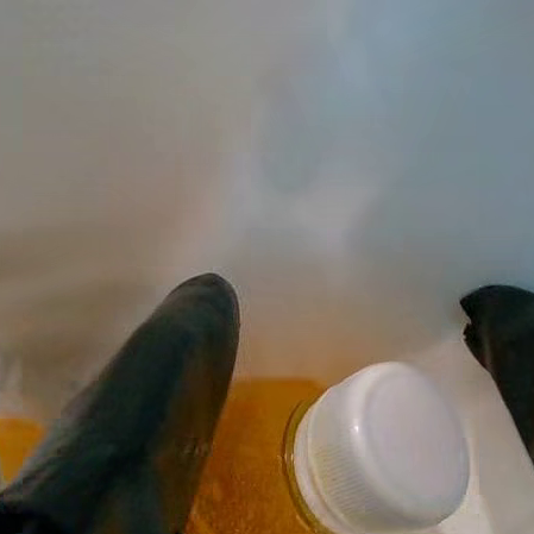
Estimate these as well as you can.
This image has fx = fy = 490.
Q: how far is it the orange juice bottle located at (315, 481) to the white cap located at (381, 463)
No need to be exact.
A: 14 mm
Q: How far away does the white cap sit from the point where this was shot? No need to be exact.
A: 76 mm
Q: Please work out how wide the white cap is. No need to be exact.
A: 31 mm
